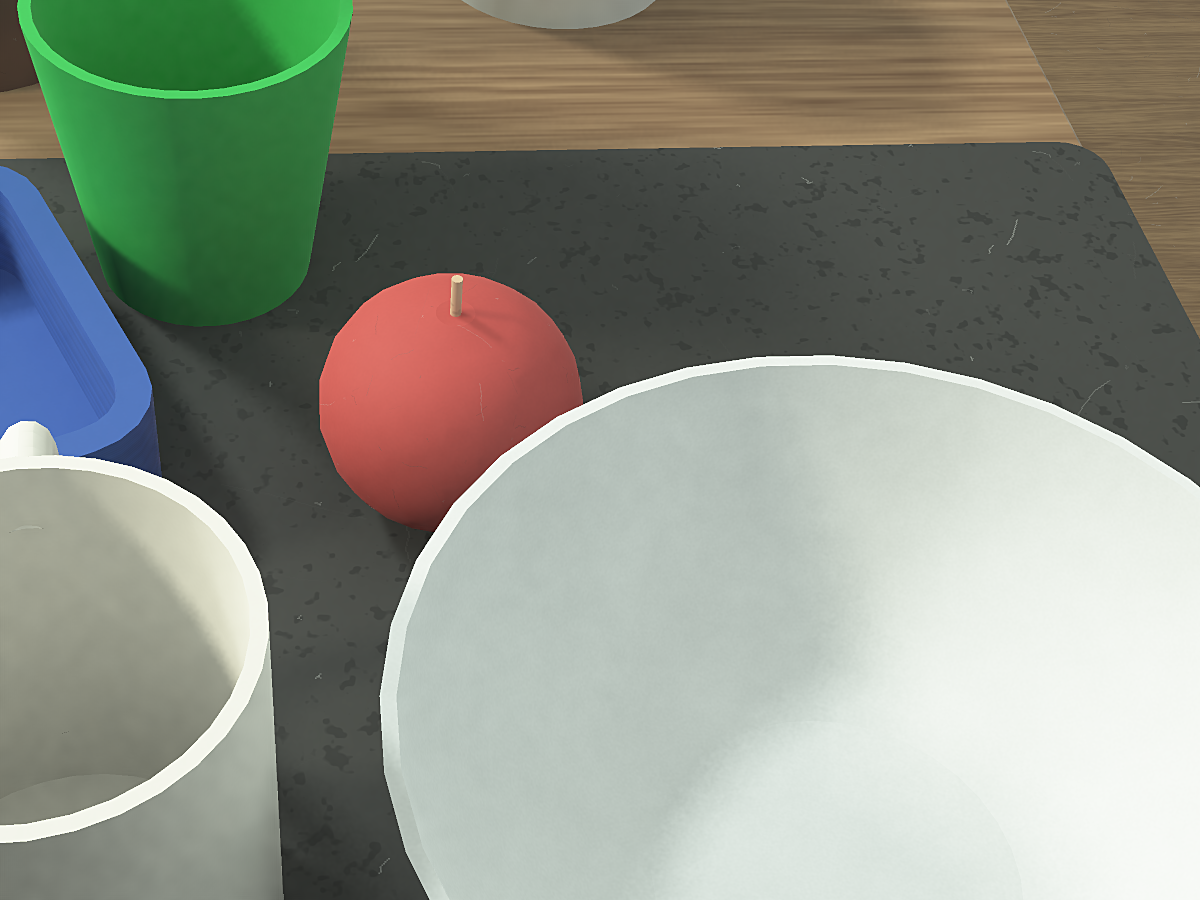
The mug @ [129, 689] is at a depth of 373 mm.
The cup @ [194, 162] is at a depth of 447 mm.
Point [362, 468] is at a depth of 426 mm.
Point [70, 321] is at a depth of 458 mm.
Point [32, 566] is at a depth of 345 mm.
